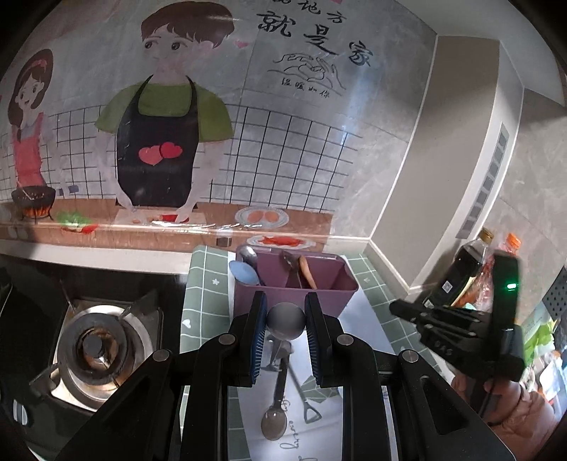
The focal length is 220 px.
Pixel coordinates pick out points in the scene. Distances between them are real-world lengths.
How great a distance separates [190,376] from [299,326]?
0.209ft

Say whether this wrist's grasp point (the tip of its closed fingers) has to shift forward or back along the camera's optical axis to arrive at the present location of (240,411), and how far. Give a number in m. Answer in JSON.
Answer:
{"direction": "forward", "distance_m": 0.088}

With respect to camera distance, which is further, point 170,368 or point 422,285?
point 422,285

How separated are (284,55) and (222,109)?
5.81 inches

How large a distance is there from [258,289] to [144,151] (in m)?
0.316

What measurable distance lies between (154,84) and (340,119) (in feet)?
1.159

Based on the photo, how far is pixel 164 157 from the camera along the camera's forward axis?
1.091 ft

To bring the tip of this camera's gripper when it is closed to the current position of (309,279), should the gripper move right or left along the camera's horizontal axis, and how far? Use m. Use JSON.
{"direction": "right", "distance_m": 0.041}

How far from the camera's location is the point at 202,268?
39.9 centimetres

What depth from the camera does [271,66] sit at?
0.284m

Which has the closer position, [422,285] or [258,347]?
[258,347]

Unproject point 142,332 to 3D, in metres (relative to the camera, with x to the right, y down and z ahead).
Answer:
(-0.218, 0.142, 0.261)

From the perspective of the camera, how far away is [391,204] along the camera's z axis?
1.688ft

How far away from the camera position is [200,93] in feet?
0.933

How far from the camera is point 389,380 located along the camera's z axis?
0.203 ft

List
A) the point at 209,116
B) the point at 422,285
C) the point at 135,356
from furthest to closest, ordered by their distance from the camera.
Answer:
the point at 422,285, the point at 209,116, the point at 135,356

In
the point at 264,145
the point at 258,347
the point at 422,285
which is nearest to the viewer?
the point at 258,347

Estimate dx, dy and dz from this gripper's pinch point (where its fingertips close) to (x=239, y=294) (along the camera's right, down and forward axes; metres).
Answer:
(-0.061, 0.040, 0.159)

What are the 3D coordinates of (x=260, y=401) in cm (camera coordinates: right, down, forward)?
(-3.3, 22.2, 23.9)

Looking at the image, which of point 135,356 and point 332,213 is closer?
point 135,356

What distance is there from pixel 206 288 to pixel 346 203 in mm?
362

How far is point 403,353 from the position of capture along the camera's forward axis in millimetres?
65

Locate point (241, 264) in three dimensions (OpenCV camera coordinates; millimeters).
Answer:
(-57, 33, 284)

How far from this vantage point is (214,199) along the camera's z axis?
0.410 metres

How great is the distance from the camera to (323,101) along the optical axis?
1.128ft

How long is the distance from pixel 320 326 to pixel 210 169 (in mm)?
363

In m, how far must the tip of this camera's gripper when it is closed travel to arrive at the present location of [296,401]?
0.230
